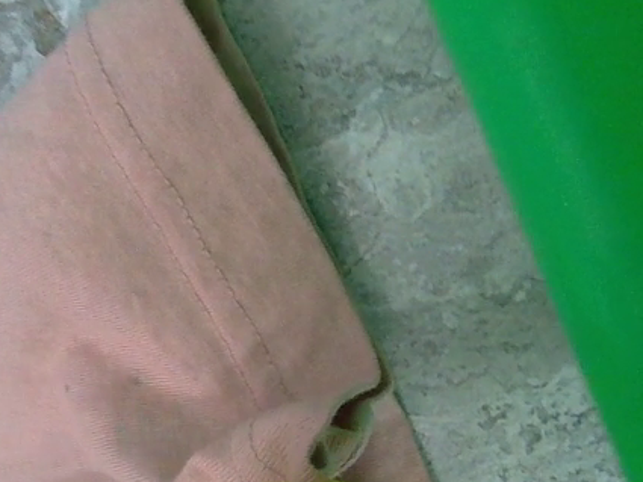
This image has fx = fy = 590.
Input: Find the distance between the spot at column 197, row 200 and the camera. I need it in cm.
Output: 11.1 centimeters
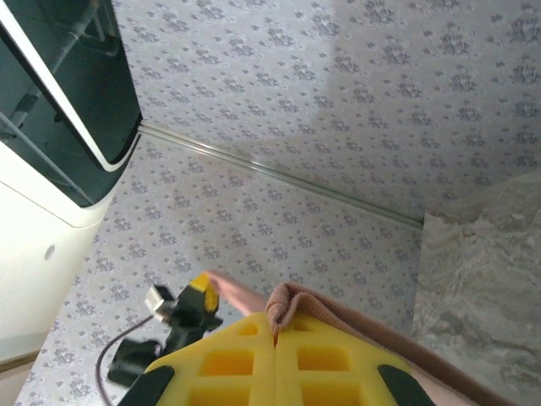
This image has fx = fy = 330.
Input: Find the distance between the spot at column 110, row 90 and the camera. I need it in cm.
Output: 352.8 centimeters
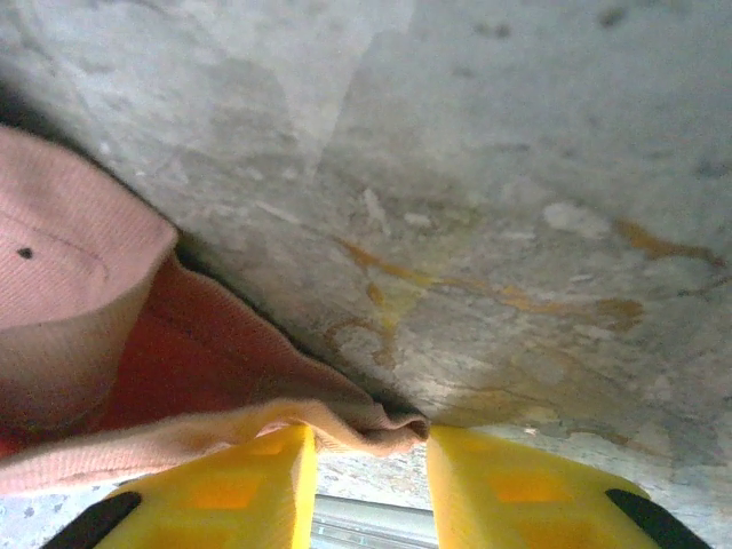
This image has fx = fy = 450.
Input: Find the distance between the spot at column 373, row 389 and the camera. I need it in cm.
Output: 8.7 centimeters
